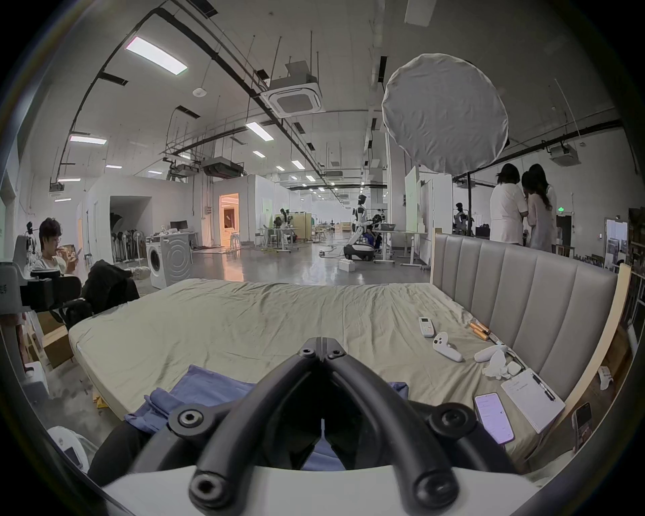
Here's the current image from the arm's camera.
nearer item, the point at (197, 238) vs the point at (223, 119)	The point at (223, 119).
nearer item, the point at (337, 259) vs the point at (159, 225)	The point at (337, 259).
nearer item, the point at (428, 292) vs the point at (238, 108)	The point at (428, 292).
